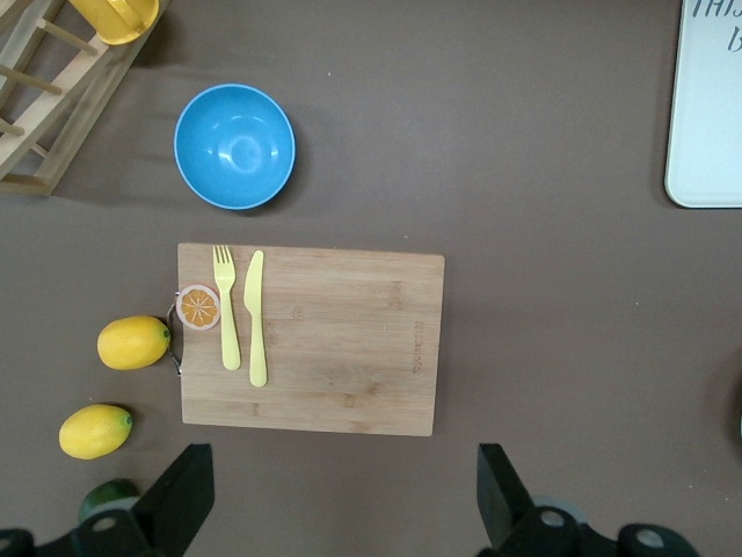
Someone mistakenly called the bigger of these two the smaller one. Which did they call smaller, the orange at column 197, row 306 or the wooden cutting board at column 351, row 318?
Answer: the wooden cutting board
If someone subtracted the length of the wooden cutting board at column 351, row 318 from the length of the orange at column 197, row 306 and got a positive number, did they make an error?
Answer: yes
